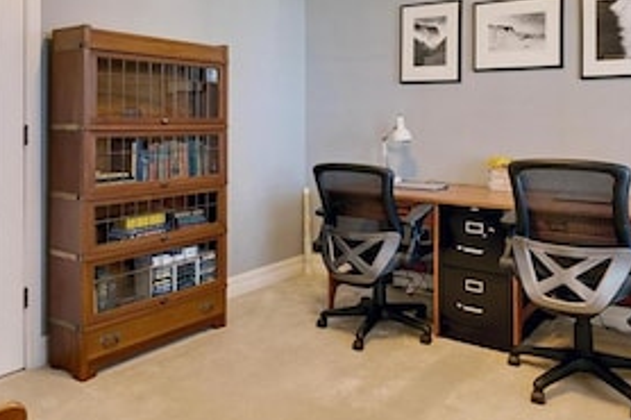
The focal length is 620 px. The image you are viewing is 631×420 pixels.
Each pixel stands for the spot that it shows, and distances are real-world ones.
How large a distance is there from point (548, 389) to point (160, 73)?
239 centimetres

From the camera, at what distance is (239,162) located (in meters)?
4.13

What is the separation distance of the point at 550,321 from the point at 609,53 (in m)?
1.55

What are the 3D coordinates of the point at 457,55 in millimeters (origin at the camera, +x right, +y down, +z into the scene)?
(917, -1005, 3846)

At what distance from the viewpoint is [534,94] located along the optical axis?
11.9 feet

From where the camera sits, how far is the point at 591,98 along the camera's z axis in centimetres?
343

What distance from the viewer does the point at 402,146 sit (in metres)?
4.17

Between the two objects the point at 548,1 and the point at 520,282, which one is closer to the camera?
the point at 520,282

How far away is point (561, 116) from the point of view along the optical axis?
11.6 ft

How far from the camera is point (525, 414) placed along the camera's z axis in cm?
262

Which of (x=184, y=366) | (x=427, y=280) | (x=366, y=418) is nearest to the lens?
(x=366, y=418)

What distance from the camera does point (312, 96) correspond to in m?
4.55

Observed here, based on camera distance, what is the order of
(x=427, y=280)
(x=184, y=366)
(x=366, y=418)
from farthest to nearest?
(x=427, y=280) → (x=184, y=366) → (x=366, y=418)

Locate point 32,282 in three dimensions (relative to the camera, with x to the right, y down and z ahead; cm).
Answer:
(-135, 32, 305)

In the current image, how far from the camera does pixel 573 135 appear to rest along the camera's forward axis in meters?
3.52

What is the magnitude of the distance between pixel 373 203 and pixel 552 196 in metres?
0.91

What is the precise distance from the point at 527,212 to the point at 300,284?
6.85ft

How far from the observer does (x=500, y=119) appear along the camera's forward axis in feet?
12.3

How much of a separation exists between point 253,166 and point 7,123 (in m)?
1.73

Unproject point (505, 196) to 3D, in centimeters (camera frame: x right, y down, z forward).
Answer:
(105, -10, 342)

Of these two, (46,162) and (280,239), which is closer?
(46,162)

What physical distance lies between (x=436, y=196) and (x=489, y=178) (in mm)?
570

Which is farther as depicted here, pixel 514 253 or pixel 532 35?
pixel 532 35
